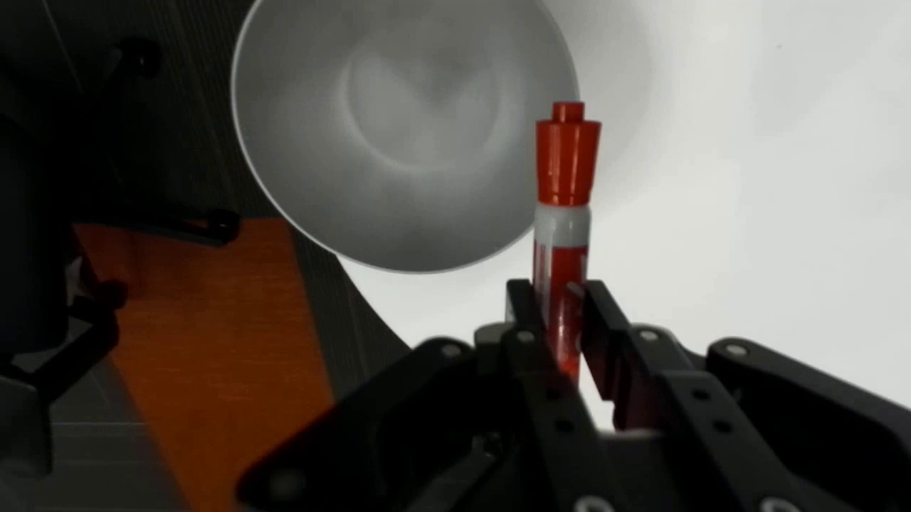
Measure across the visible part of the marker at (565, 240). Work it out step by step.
Real size ≈ 1.6 cm
Opposite edges: (534, 238), (587, 243)
Apparent size = sqrt((587 - 534)^2 + (243 - 238)^2) = 53 px
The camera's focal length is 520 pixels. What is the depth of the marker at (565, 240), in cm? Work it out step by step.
Distance from the camera = focal length * real size / apparent size = 520 * 1.6 / 53 = 15.7 cm
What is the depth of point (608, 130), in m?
0.323
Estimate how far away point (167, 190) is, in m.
1.162
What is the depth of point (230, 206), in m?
1.174
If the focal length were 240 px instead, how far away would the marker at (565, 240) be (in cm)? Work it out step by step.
Distance from the camera = focal length * real size / apparent size = 240 * 1.6 / 53 = 7.2 cm
